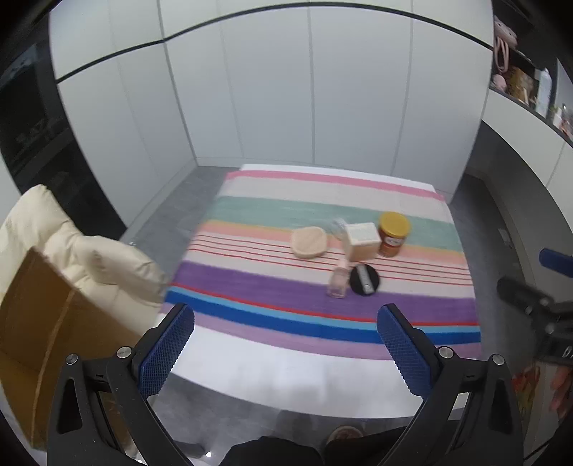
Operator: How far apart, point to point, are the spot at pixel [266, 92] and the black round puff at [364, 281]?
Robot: 111.9 centimetres
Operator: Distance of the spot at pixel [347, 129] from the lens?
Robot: 103.3 centimetres
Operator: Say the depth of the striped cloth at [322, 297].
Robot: 33.4 centimetres
